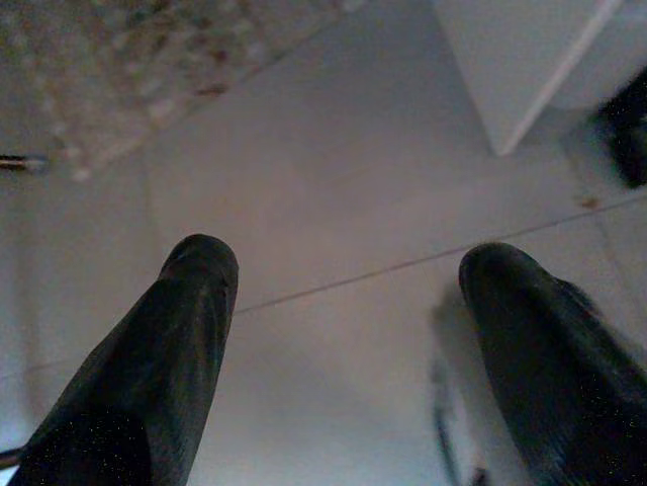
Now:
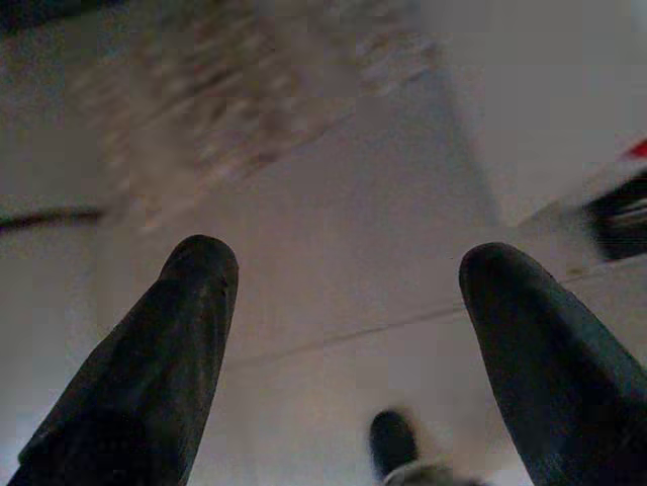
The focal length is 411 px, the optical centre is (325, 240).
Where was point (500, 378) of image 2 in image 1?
on the gripper
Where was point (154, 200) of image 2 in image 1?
[88, 146]
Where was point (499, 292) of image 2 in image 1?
on the gripper
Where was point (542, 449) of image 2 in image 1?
on the gripper
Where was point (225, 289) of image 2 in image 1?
on the gripper
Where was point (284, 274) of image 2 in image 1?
[235, 221]
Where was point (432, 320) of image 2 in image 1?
[413, 268]
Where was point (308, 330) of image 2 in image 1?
[265, 285]
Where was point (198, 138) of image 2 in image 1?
[139, 73]
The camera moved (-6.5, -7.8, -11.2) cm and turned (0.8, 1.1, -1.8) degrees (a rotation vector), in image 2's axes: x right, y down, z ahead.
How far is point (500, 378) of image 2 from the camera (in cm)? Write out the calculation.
Same point in image 1: it moves with the camera, so can't triangulate
Estimated depth ≈ 8.2 cm
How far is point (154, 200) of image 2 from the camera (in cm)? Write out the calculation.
Same point in image 1: (88, 146)
Lens distortion: small
Without the rotation = (88, 146) rotated by (-0.8, -1.1, 1.8) degrees = (81, 143)
Parallax in x = 81 - 154 = -73 px
Pixels from centre = 81 - 325 = -244 px
Depth = (focal length × move right - pixels from centre × move ahead) / parallax = (411 × (-6.5) - (-244) × (-11.2)) / (-73) = (-2671.5 - 2732.8) / (-73) = -5404.3 / (-73) = 74.0 cm
